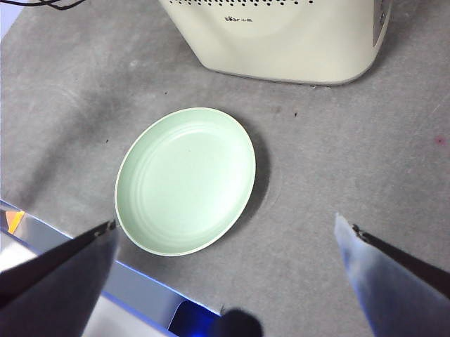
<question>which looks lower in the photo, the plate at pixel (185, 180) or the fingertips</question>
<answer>In the photo, the fingertips appear lower than the plate at pixel (185, 180).</answer>
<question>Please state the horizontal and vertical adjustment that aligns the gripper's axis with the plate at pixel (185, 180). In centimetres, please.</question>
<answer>It's 5.9 centimetres to the left and 9.5 centimetres down.</answer>
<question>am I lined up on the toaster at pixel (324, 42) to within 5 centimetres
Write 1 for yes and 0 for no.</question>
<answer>0</answer>
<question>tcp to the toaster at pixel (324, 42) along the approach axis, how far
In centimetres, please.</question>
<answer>Around 22.9 centimetres to go.</answer>
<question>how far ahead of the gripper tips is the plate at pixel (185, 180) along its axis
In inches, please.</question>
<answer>About 10.6 inches along the axis.</answer>
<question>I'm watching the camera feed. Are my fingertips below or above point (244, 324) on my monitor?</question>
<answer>In the picture, the fingertips are above point (244, 324).</answer>
